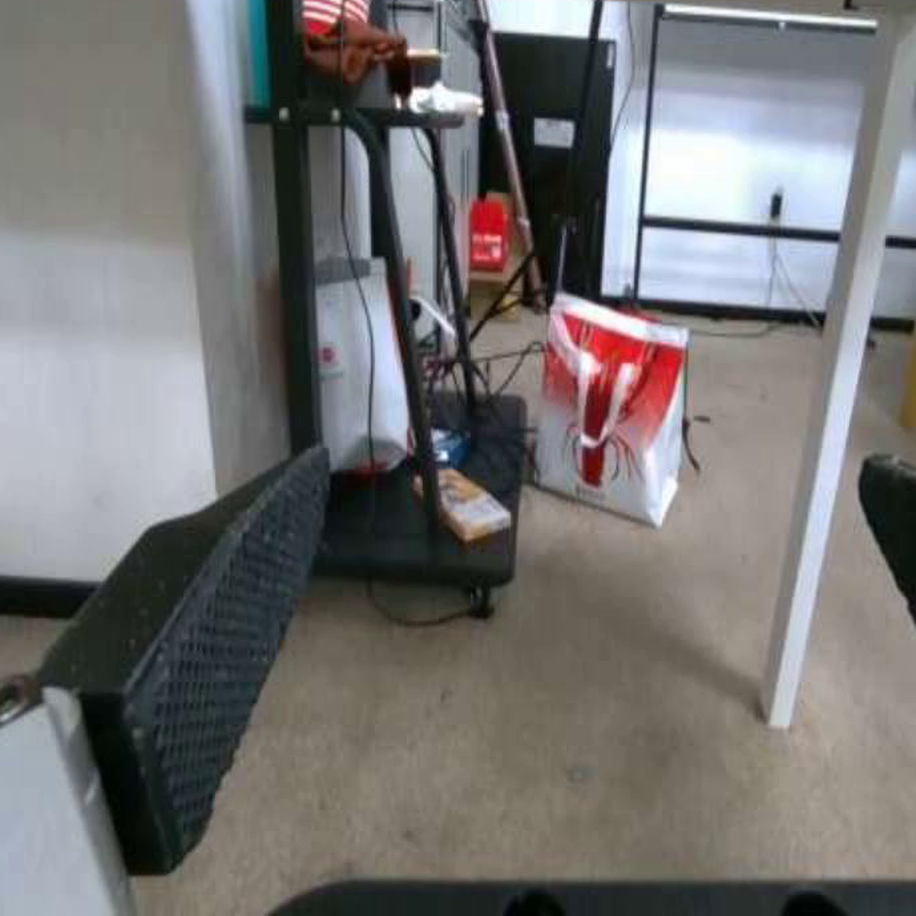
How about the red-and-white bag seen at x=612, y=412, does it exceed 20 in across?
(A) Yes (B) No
B
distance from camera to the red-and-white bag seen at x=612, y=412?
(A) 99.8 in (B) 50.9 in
B
